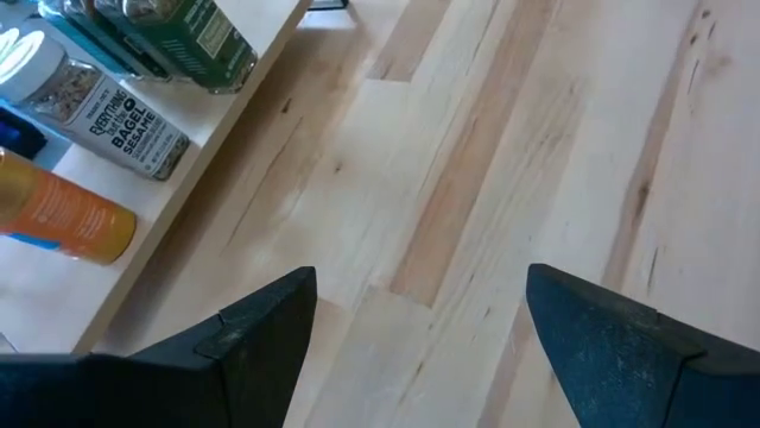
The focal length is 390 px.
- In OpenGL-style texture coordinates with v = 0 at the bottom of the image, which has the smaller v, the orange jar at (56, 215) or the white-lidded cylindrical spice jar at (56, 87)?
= the orange jar
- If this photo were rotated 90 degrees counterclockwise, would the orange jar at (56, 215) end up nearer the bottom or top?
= bottom
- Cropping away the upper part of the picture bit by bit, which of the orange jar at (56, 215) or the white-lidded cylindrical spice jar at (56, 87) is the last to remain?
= the orange jar
